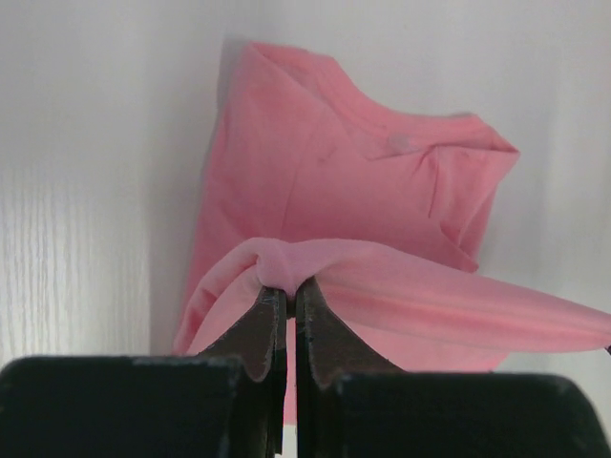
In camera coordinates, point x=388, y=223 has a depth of 31 cm.
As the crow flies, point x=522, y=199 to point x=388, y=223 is 14 cm.
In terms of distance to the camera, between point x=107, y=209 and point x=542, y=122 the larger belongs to point x=542, y=122.
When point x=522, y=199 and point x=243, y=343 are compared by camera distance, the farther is point x=522, y=199.
